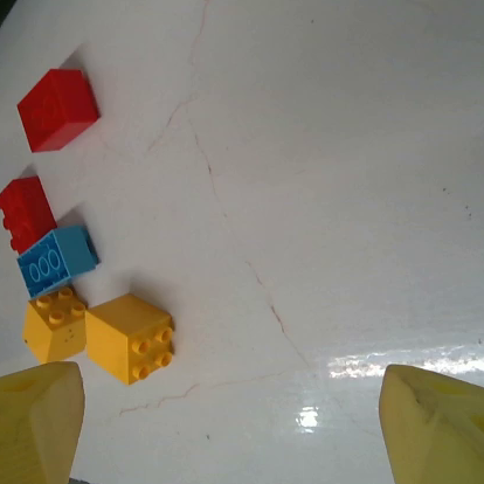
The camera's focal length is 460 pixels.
**Question:** Would cropping away the right half of the photo leave the lone red brick at pixel 59,108 in it?
**Answer:** yes

**Question:** If the arm reached for the image centre instead of the lone red brick at pixel 59,108, which way would it need to shift to reach the lone red brick at pixel 59,108, right or left?
**Answer:** left

**Question:** After a top-bottom mirror of this image, would the blue brick at pixel 56,260 sit in the right or left half?
**Answer:** left

**Question:** Reading the image from its top edge downward, does the blue brick at pixel 56,260 come before the lone red brick at pixel 59,108?
**Answer:** no

